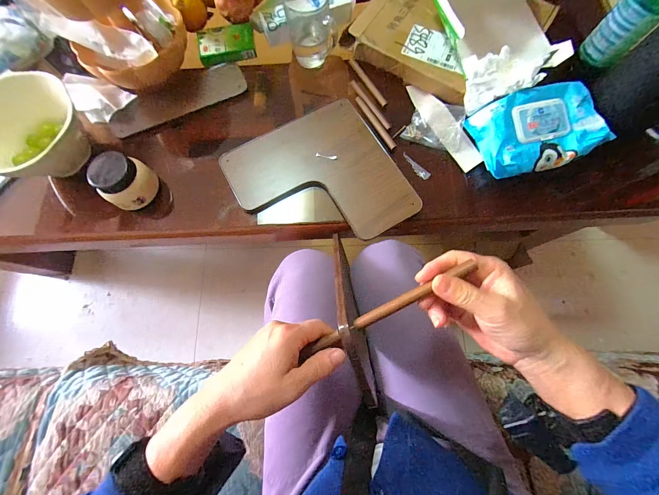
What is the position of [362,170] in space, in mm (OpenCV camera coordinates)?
(56, -131, 471)

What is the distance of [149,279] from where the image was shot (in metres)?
0.92

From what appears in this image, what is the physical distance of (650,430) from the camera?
0.680 feet

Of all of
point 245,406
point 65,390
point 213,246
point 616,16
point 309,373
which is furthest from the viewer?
point 213,246

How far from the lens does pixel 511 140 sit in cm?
43.8

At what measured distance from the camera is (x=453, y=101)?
0.50 meters

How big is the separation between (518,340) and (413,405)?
20.6 cm

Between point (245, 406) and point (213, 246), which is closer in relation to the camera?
point (245, 406)

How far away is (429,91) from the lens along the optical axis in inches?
20.33

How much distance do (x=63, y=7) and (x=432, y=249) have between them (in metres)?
0.77

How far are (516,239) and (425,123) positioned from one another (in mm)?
401

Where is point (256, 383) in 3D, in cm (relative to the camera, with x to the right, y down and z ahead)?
(-6.1, 11.3, 23.1)

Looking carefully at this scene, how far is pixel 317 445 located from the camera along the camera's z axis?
0.35m

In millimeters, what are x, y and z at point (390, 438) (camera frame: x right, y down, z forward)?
(71, 222, 323)

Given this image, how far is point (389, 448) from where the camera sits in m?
0.31

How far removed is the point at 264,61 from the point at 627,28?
61.6 cm

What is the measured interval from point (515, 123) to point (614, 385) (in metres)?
0.38

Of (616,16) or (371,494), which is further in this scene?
(616,16)

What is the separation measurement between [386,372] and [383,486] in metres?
0.14

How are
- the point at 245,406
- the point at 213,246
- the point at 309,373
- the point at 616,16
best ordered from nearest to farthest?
1. the point at 245,406
2. the point at 309,373
3. the point at 616,16
4. the point at 213,246

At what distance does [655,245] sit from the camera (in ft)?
3.34

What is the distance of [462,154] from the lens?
0.48 metres

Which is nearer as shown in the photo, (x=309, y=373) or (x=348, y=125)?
(x=309, y=373)
